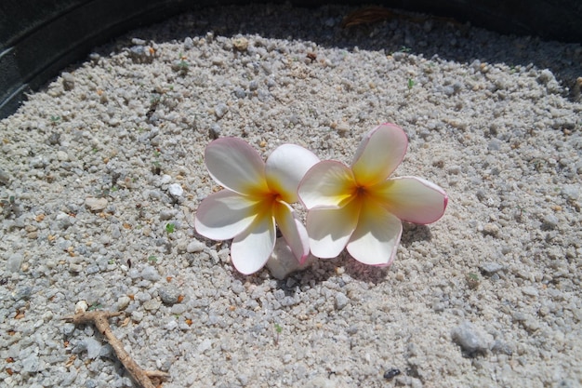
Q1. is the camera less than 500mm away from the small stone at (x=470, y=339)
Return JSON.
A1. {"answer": true}

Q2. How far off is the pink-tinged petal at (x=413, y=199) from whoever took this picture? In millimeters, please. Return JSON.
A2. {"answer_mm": 400}

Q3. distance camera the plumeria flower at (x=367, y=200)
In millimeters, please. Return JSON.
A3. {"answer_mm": 413}

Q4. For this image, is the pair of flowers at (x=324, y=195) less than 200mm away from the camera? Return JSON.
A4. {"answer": false}

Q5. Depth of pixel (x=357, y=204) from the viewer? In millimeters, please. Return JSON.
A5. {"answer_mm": 414}

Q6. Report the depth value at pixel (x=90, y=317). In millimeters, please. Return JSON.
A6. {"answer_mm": 403}

